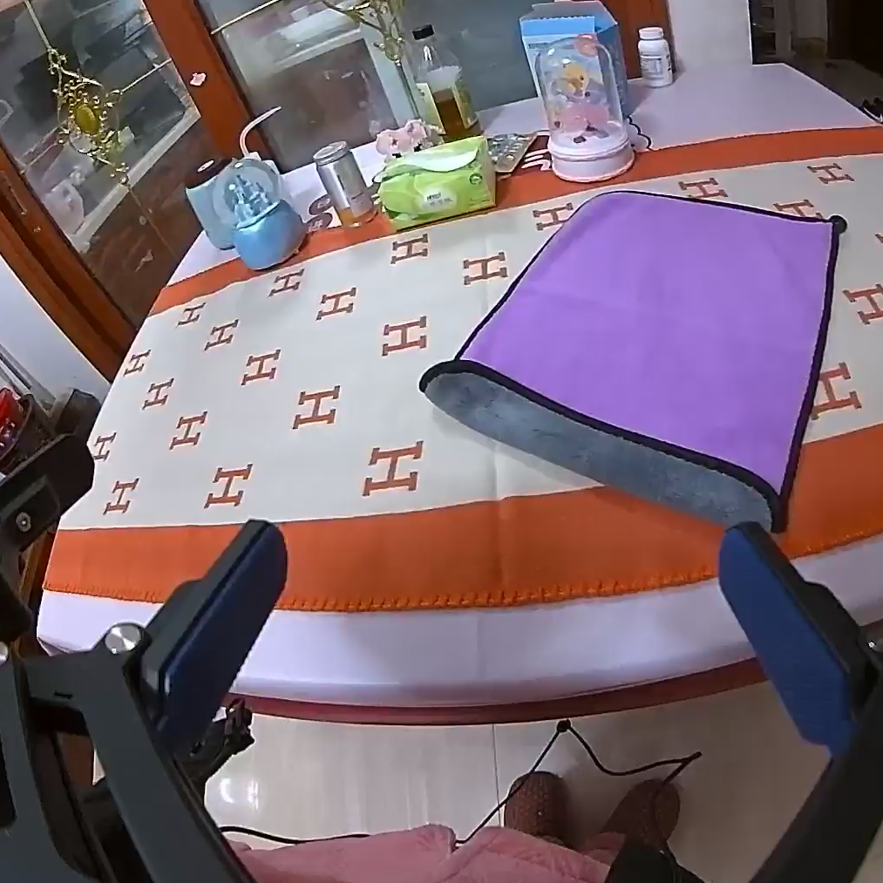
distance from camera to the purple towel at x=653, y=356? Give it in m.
The purple towel at x=653, y=356 sits about 0.421 meters away.
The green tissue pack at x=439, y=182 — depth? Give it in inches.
Close to 23.7 inches.
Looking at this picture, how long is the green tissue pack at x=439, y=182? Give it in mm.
close to 144 millimeters
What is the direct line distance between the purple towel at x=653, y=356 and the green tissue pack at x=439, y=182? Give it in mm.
Just about 341 millimeters.
